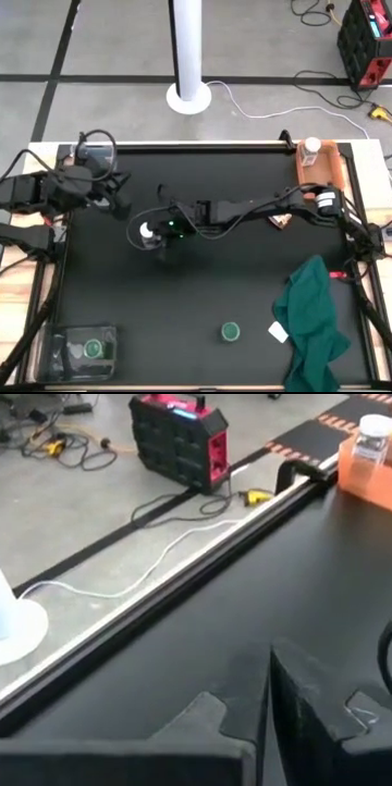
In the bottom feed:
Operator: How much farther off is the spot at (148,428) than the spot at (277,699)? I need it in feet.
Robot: 6.8 ft.
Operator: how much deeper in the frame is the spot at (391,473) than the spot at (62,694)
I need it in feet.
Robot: 0.4 ft.
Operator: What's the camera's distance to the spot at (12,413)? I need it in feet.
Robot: 9.5 ft.
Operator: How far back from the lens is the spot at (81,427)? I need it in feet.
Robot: 9.2 ft.
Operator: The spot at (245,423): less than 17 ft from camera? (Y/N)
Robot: Y.
